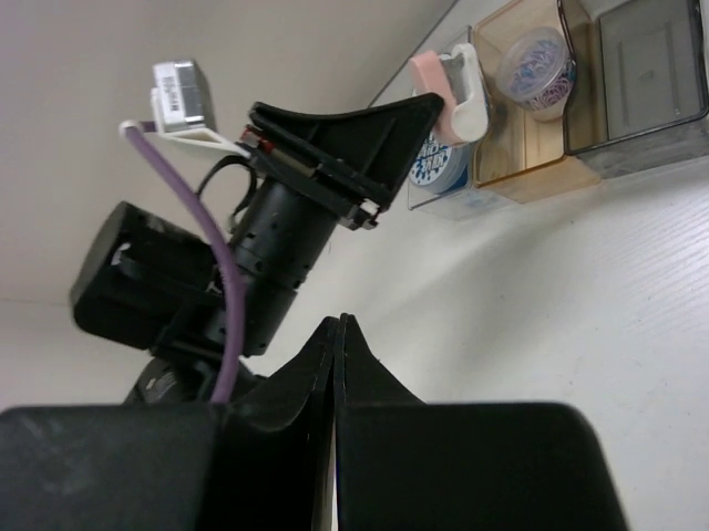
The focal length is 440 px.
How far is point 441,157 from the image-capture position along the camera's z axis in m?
0.38

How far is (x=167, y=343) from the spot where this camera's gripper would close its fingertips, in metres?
0.15

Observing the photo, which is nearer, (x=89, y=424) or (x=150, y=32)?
(x=89, y=424)

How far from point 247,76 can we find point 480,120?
0.38 metres

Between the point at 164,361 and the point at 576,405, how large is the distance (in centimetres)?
29.8

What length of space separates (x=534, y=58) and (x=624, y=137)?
0.12 metres

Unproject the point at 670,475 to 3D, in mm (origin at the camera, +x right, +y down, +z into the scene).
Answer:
(201, 133, 278)

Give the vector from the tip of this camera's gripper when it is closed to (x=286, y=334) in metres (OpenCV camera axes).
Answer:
(-0.106, 0.085, 0.540)

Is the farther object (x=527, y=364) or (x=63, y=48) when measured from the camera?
(x=63, y=48)

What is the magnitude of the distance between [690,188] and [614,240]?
58 millimetres

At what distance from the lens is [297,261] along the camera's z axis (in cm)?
27.2

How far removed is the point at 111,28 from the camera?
481mm

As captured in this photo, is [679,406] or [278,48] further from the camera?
[278,48]

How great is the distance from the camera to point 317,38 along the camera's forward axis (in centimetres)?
54.2

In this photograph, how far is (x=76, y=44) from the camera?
48.8cm

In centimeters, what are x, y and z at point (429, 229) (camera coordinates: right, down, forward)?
(8.0, -4.3, 48.5)

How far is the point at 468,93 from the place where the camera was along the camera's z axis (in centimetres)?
29.1

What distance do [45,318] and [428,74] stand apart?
0.94 meters

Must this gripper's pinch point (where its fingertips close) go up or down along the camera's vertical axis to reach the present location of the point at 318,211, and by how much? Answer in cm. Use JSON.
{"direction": "up", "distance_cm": 5.4}

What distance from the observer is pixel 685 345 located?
28.4 cm

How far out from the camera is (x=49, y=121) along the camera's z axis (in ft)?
1.83

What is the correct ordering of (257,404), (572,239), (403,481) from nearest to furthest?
(403,481), (257,404), (572,239)

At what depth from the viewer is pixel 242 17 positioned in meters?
0.50

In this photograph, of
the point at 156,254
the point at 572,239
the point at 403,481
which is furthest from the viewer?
the point at 572,239

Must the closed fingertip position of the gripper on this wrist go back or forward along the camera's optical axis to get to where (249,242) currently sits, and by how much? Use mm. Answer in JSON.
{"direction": "forward", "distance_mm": 115}

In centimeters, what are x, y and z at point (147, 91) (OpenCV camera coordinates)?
(-26.6, -22.6, 55.2)

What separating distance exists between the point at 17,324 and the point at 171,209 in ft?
1.38
